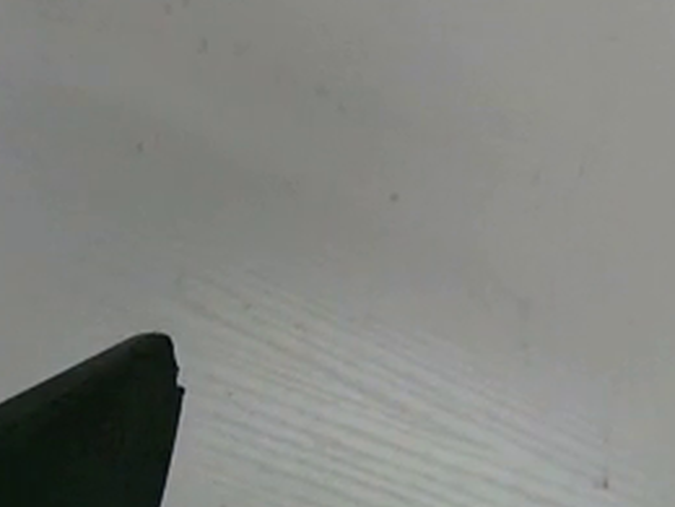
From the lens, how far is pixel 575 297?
1.201ft

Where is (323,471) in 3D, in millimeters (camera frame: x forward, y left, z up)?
(335, 4, -69)

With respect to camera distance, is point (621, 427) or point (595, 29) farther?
point (595, 29)

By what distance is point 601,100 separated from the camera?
1.286 feet

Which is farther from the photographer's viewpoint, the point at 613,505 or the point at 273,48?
the point at 273,48

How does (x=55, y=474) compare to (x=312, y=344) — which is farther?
(x=312, y=344)

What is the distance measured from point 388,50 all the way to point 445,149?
43 millimetres

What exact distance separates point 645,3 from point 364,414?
0.678 ft

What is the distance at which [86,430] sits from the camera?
0.407 ft

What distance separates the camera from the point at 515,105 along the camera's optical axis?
0.385 m

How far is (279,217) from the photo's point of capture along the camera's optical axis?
35.7 cm

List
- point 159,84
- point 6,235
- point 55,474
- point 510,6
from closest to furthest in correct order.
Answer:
point 55,474 < point 6,235 < point 159,84 < point 510,6

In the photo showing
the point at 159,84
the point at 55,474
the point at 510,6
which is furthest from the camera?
the point at 510,6

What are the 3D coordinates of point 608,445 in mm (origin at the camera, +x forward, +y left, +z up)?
(352, -95, -68)

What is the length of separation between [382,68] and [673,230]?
126mm

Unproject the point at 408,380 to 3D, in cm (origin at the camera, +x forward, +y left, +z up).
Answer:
(34.8, -2.5, -4.3)

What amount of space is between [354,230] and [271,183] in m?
0.032

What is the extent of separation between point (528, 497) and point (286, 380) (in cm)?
9.0

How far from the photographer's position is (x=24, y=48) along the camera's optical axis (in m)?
0.359

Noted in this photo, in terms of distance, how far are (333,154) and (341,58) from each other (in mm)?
38

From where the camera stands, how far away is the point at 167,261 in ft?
1.136

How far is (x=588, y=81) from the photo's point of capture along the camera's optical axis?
1.291ft

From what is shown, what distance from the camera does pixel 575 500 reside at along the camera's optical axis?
345mm
